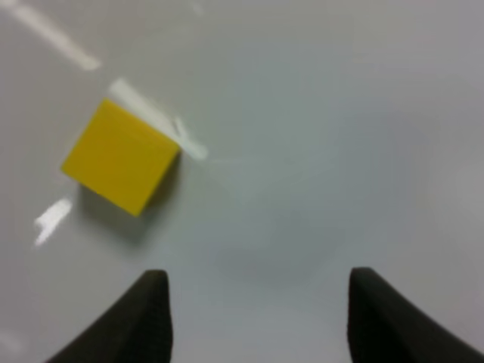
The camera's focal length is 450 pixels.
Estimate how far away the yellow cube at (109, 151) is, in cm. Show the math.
Physical size ≈ 4.4 cm
Endpoints: (82, 134), (159, 182)
Size in the image = √((159 - 82)² + (182 - 134)²) = 91 px
Distance = focal length × physical size / size in the image = 450 × 4.4 / 91 = 21.8 cm
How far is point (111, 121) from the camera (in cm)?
22.3
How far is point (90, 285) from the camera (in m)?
0.263
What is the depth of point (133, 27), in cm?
26.4
